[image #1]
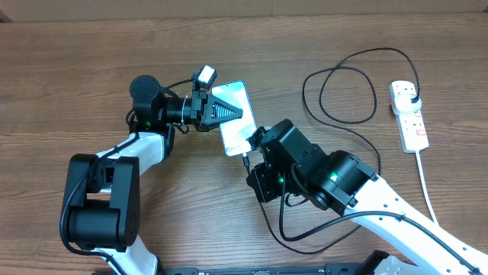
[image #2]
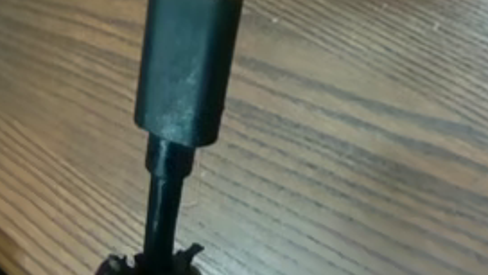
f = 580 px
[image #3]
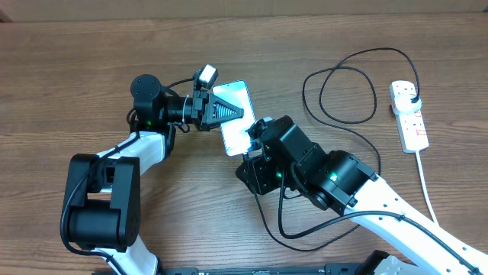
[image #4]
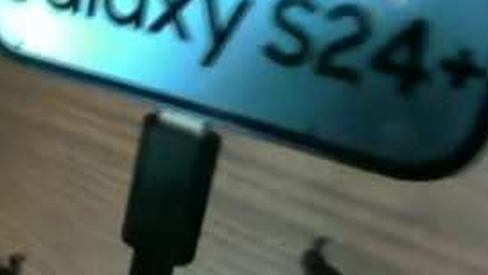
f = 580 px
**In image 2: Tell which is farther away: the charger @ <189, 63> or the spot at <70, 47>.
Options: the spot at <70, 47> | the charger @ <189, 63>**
the spot at <70, 47>

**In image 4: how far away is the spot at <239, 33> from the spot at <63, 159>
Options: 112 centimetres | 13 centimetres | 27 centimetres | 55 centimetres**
27 centimetres

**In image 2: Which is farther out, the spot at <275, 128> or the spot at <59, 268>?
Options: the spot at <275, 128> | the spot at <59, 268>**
the spot at <59, 268>

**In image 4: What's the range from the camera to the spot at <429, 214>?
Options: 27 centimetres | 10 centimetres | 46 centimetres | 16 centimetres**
27 centimetres

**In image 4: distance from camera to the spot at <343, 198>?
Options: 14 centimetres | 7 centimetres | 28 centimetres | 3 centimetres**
28 centimetres

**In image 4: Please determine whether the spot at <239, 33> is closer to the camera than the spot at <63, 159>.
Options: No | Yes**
Yes

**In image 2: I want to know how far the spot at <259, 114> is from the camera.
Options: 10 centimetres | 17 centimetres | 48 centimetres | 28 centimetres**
28 centimetres

